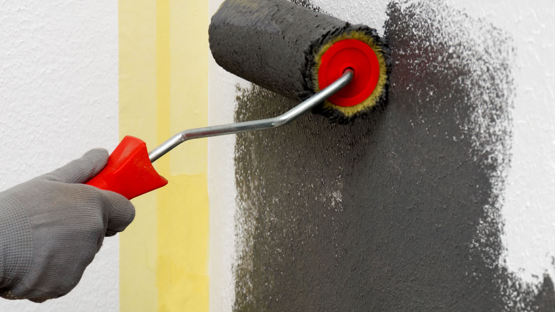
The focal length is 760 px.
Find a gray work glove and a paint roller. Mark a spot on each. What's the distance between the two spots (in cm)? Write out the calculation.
Gray work glove: pixel (43, 232), depth ≈ 62.7 cm
Paint roller: pixel (274, 66), depth ≈ 64.6 cm
Gap in the image plane ≈ 23.6 cm
Depth gap = 64.6 - 62.7 = 1.9 cm
Straight-line distance = sqrt(gap in the image plane^2 + depth gap^2) = sqrt(23.6^2 + 1.9^2) = 23.7 cm
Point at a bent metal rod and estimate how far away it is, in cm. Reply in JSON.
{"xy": [253, 123], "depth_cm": 63.6}
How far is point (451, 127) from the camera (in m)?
0.546
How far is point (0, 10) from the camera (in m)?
0.863
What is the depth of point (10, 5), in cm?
87.0
